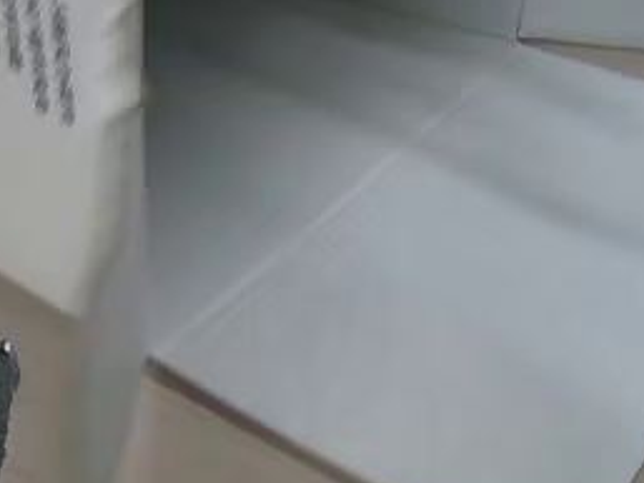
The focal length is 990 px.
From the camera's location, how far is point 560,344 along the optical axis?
18.2cm

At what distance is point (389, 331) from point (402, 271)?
0.061 feet

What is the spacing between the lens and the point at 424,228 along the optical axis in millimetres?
212

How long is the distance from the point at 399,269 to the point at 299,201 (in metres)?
0.03

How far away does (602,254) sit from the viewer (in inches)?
7.99

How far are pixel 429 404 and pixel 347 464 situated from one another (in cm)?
1.9

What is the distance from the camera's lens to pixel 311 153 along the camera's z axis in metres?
0.24

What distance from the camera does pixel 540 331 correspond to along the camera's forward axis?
0.18m

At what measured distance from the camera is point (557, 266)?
20.1cm

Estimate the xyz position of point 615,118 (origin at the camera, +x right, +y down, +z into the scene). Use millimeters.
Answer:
(71, -29, 243)

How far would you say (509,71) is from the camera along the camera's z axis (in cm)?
26.2

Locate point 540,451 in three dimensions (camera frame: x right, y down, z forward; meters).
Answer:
(0.036, 0.035, 0.162)

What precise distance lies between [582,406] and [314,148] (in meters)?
0.10

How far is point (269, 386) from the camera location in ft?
0.58

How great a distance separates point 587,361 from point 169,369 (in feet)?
0.25

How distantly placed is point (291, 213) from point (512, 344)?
0.198ft

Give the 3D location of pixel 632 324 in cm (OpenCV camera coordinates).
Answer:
(5.8, 1.6, 18.6)

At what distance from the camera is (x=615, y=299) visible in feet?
0.63
